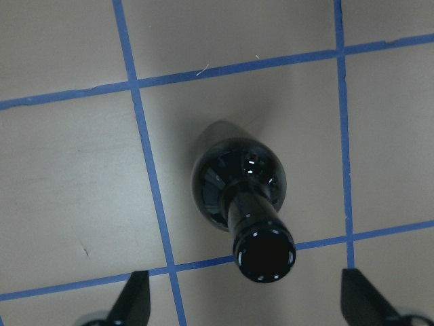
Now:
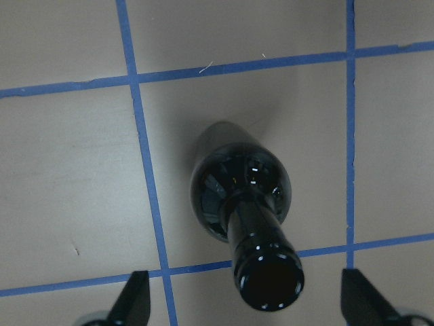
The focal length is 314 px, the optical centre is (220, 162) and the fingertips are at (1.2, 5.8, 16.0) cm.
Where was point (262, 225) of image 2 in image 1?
[257, 209]
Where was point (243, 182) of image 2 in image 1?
[240, 172]
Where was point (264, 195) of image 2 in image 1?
[260, 184]
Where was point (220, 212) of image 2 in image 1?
[219, 203]
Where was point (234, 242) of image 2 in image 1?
[233, 224]
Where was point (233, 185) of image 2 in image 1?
[231, 175]
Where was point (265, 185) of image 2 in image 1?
[261, 176]
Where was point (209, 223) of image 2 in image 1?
[210, 214]
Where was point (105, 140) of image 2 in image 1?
[109, 143]
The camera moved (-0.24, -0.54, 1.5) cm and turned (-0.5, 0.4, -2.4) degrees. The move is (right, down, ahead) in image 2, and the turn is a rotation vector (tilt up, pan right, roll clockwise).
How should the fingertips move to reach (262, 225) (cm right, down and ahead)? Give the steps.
Match in image 1: (257, 209)
Lens distortion: small
Corrected for the turn = (257, 209) rotated by (0.5, -0.4, 2.4) degrees = (253, 208)
Shift in y = 208 - 225 = -17 px
Pixels from centre = 208 - 162 = 46 px
Depth = (focal length * move down - pixels from centre * move ahead) / shift = (314 * (-0.54) - 46 * 1.5) / (-17) = (-169.56 - 69) / (-17) = -238.56 / (-17) = 14.0 cm
Right of the camera = (x - centre x) * depth / focal length = (262 - 220) * 14.0 / 314 = 1.9 cm
Down from the camera = (y - centre y) * depth / focal length = (225 - 162) * 14.0 / 314 = 2.8 cm
From the fingertips = (right, down, depth) - fingertips = (1.9, 2.8, 14.0) - (1.2, 5.8, 16.0) = (0.7, -3.0, -2.0) cm
If I closed now, would that point be between the fingertips? no
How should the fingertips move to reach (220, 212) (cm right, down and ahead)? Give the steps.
Match in image 1: (219, 203)
Lens distortion: small
Corrected for the turn = (219, 203) rotated by (0.5, -0.4, 2.4) degrees = (215, 200)
Shift in y = 200 - 212 = -12 px
Pixels from centre = 200 - 162 = 38 px
Depth = (focal length * move down - pixels from centre * move ahead) / shift = (314 * (-0.54) - 38 * 1.5) / (-12) = (-169.56 - 57) / (-12) = -226.56 / (-12) = 18.9 cm
Right of the camera = (x - centre x) * depth / focal length = (220 - 220) * 18.9 / 314 = 0.0 cm
Down from the camera = (y - centre y) * depth / focal length = (212 - 162) * 18.9 / 314 = 3.0 cm
From the fingertips = (right, down, depth) - fingertips = (0.0, 3.0, 18.9) - (1.2, 5.8, 16.0) = (-1.2, -2.8, 2.9) cm
If I closed now, would that point be between the fingertips? no
